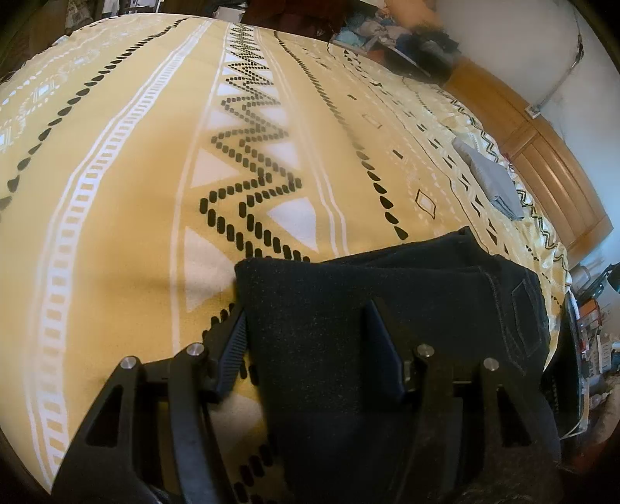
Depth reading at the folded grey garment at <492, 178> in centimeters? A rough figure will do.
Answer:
About 58 centimeters
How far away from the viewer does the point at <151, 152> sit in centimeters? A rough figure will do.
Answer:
About 11 centimeters
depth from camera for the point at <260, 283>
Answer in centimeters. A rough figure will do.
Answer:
About 10 centimeters
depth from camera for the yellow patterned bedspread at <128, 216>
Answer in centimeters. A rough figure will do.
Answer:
About 9 centimeters
